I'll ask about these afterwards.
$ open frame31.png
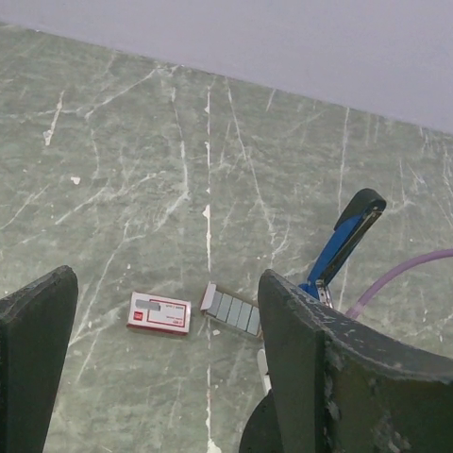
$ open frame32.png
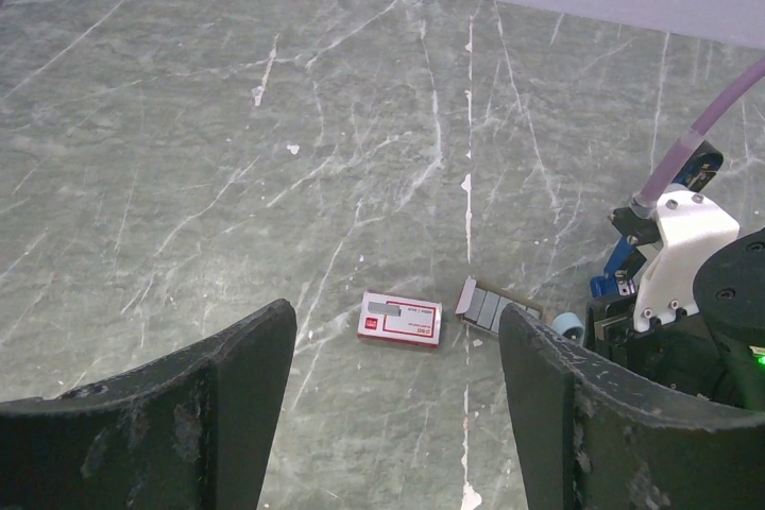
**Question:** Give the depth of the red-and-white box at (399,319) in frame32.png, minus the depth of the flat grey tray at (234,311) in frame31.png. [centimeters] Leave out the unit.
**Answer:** -10.0

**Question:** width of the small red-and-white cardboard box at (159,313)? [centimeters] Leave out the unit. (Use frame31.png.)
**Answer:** 3.7

